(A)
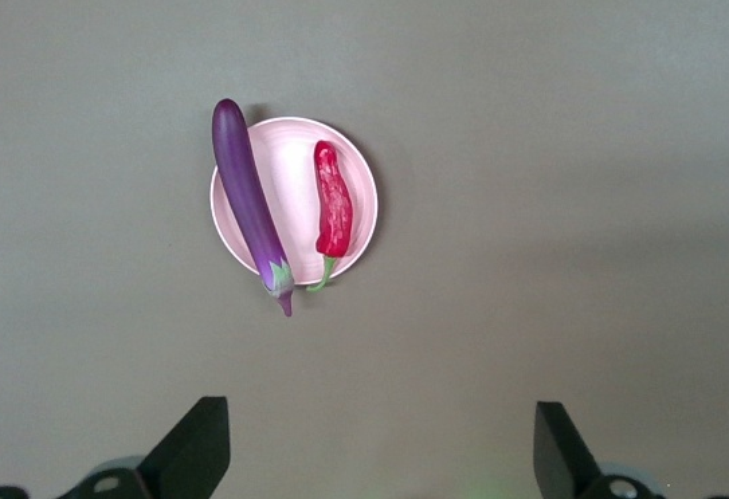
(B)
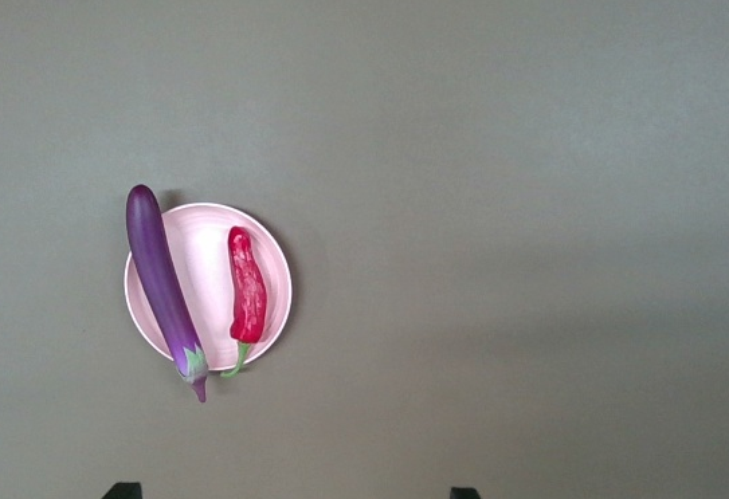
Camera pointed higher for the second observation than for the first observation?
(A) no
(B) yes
B
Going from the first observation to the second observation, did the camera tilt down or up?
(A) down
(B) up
B
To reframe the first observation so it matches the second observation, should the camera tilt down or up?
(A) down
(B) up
B
